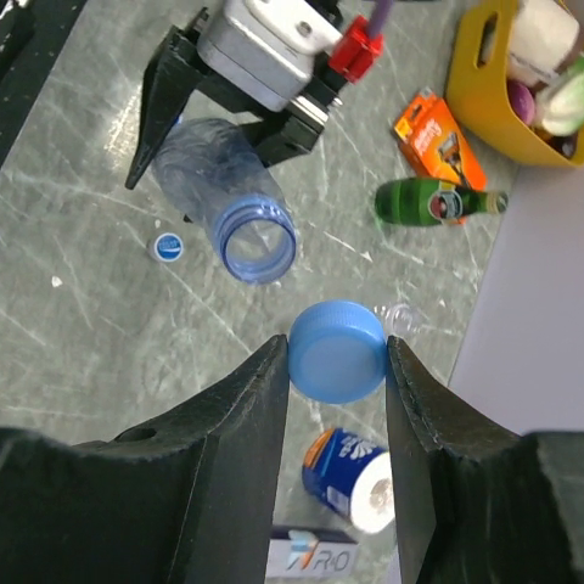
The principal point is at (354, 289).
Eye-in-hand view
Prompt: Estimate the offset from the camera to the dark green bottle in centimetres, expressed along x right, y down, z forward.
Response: (7.2, -11.6, 63.3)

